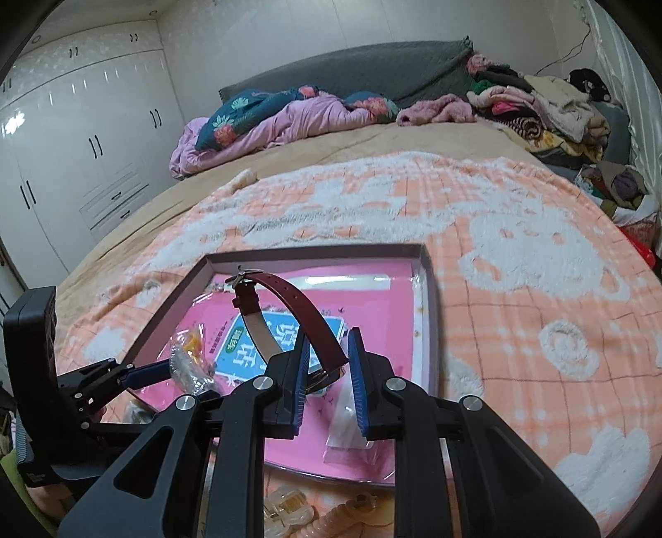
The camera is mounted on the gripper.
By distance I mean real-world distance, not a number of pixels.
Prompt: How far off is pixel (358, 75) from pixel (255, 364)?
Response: Straight line: 1.999 m.

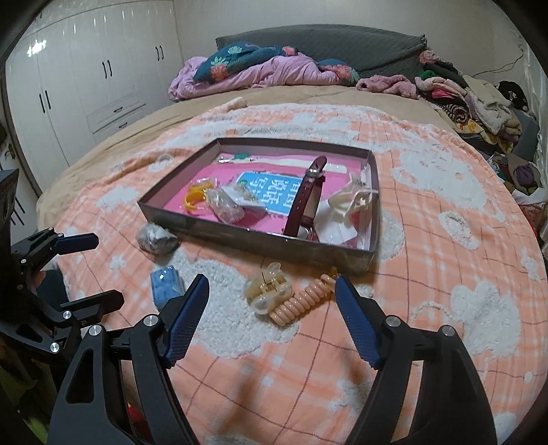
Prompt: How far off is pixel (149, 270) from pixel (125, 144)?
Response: Straight line: 0.814 m.

